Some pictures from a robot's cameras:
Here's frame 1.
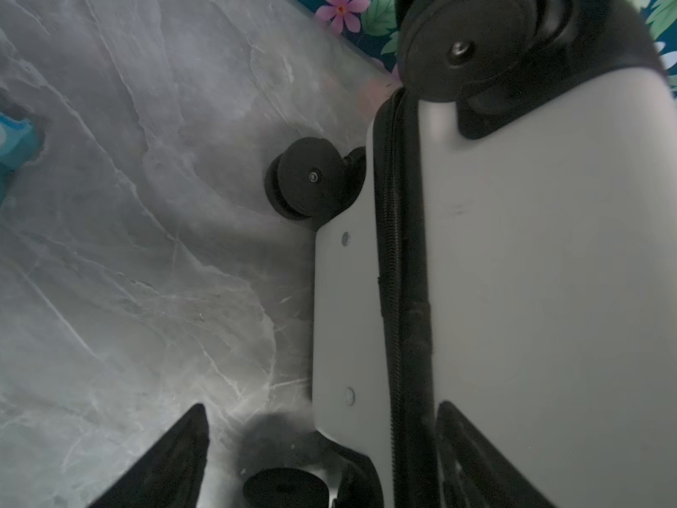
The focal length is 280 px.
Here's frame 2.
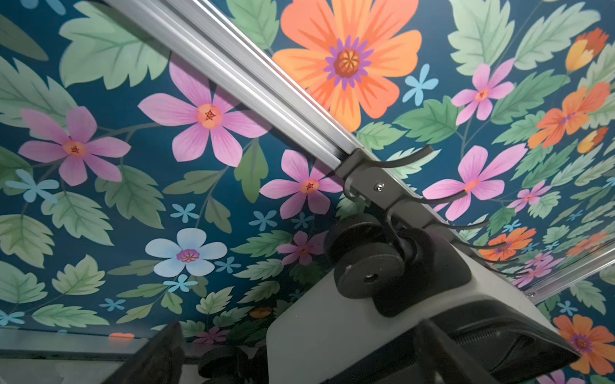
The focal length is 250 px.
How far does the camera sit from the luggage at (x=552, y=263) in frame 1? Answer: 4 inches.
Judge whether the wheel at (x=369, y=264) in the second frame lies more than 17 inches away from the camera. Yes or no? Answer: No.
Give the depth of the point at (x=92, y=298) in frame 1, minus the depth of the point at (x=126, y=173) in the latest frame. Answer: -2 inches.
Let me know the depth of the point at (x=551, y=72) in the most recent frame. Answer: 10 inches.
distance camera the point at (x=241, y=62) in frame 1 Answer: 10 inches.
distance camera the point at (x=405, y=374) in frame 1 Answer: 6 inches.
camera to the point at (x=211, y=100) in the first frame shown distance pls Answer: 9 inches.
